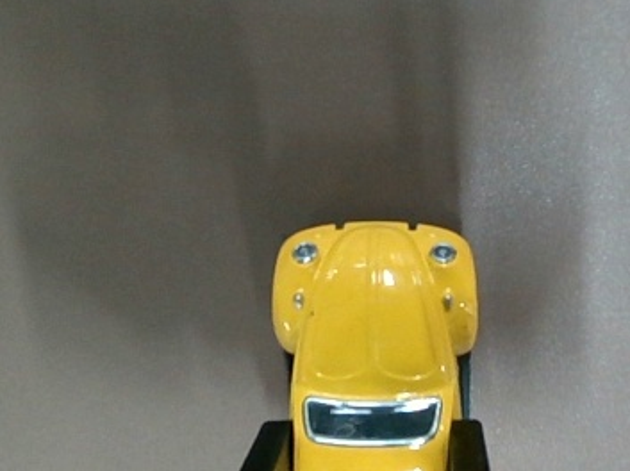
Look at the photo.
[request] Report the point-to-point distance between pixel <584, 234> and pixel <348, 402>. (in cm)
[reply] About 6.7 centimeters
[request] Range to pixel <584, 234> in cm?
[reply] About 15.4 centimeters
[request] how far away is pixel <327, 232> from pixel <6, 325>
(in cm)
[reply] About 8.6 centimeters
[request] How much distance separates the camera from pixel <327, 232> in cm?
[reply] About 15.3 centimeters
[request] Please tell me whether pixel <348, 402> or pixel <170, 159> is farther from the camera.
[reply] Pixel <170, 159>
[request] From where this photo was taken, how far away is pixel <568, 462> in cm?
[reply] About 17.0 centimeters
